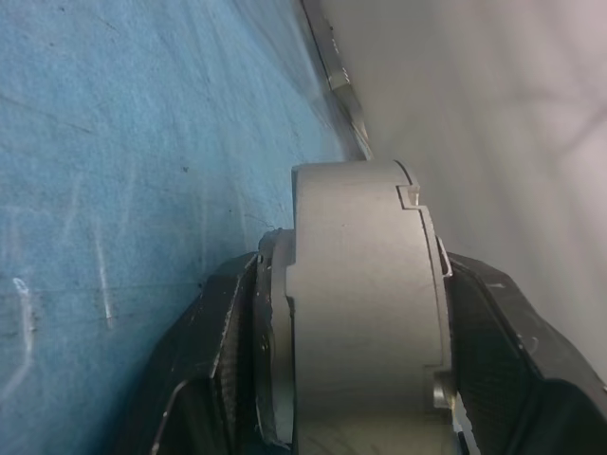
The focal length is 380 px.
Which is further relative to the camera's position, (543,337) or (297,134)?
(297,134)

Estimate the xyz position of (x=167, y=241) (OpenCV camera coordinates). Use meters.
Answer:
(-0.035, 0.003, 0.094)

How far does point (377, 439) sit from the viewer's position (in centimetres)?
6.9

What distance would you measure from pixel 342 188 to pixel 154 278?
0.048m

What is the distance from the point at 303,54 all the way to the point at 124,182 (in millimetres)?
441

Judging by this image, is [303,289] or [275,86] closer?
[303,289]

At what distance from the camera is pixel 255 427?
8.3 centimetres

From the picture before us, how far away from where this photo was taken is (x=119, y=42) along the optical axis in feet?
0.353

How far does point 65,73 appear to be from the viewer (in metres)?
0.084

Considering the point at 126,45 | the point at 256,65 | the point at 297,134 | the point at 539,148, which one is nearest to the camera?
the point at 126,45

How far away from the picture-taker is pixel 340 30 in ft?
2.338

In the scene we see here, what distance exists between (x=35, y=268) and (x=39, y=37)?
0.054 m

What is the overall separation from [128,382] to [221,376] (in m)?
0.020

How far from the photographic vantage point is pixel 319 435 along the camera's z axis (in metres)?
0.068

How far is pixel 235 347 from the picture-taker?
0.073m

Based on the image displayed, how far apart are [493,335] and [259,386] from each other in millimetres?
48

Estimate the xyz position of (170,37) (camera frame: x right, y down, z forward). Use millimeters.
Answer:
(-51, -73, 139)

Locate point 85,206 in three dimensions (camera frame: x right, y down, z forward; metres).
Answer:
(-0.046, -0.005, 0.076)

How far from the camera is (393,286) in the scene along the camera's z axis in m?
0.073

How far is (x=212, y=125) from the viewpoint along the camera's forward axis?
148mm

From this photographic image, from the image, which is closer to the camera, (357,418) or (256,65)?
(357,418)

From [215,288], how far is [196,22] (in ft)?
0.471

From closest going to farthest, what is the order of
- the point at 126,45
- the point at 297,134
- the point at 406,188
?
the point at 406,188
the point at 126,45
the point at 297,134
